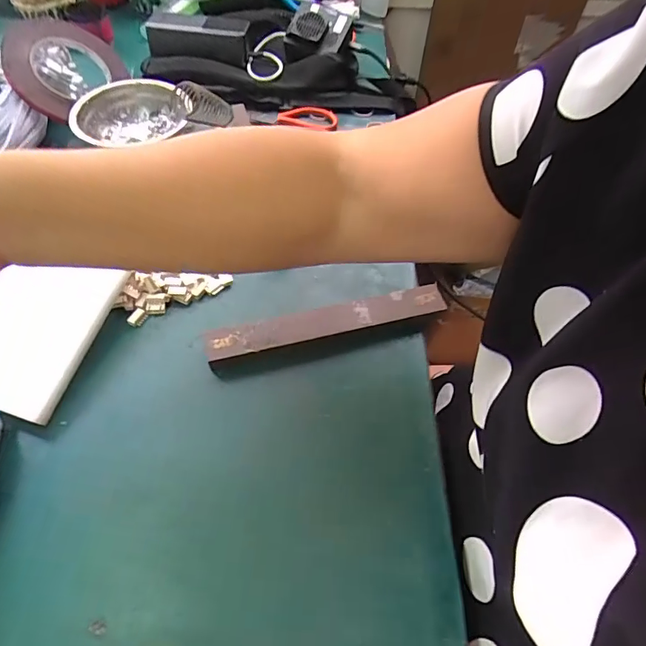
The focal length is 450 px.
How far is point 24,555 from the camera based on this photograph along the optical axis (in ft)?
0.958

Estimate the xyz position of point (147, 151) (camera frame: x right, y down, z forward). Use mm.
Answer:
(-98, -96, 251)

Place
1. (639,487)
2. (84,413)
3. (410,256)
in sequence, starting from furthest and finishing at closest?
(84,413)
(410,256)
(639,487)

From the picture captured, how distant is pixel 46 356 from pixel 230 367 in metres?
0.142

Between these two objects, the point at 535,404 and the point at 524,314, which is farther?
the point at 524,314

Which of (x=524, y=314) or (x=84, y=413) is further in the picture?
(x=84, y=413)

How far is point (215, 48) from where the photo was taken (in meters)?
0.558

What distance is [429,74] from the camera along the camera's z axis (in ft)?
2.516

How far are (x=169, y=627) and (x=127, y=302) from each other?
25.2 centimetres

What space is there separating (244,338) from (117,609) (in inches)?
7.82

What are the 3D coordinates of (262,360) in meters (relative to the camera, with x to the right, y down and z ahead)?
(-0.050, 0.031, 0.370)

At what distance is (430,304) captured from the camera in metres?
0.398

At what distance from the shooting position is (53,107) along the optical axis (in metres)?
0.491

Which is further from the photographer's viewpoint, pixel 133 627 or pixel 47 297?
pixel 47 297

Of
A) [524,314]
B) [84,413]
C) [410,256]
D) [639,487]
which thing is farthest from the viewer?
[84,413]

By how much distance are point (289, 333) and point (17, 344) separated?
0.213 m

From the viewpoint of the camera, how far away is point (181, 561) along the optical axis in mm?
290

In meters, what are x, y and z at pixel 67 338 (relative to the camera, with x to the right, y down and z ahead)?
(-0.203, 0.012, 0.357)

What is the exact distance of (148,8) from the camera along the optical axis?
663mm

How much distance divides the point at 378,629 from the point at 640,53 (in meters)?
0.317

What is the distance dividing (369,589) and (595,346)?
0.662 feet

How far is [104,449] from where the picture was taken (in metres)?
0.331

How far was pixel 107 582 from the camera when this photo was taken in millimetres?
284
